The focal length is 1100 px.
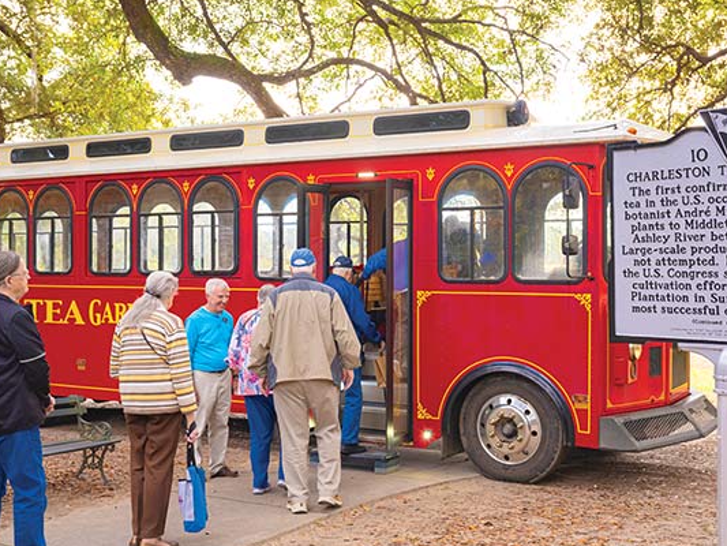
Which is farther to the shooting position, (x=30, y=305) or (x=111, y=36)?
(x=111, y=36)

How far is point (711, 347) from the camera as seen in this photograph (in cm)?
475

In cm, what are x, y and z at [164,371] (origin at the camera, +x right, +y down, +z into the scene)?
(-120, 60, 662)

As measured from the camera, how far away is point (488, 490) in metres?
8.77

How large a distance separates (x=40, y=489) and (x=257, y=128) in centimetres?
579

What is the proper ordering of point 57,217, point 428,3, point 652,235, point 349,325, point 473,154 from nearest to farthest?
point 652,235, point 349,325, point 473,154, point 57,217, point 428,3

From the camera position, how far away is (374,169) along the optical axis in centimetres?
1005

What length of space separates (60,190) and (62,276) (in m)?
0.98

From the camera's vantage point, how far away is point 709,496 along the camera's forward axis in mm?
8670

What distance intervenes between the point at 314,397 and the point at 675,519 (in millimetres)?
2732

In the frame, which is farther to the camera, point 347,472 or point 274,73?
point 274,73

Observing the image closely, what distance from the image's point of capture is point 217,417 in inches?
358

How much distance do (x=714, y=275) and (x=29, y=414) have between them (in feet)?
12.1

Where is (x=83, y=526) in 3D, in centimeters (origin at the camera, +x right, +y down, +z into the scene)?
(-192, 174, 755)

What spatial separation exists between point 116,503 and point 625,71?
13378mm

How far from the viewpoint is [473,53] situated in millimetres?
18884

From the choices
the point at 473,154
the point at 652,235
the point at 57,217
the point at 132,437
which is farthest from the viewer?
the point at 57,217

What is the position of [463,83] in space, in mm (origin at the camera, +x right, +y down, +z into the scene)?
(1837, -3485, 20304)

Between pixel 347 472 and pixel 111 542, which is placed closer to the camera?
pixel 111 542

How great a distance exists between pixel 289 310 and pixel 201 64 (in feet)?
36.5

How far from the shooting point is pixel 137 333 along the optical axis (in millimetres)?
6627

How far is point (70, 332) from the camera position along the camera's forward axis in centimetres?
1250

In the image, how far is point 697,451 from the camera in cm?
1085
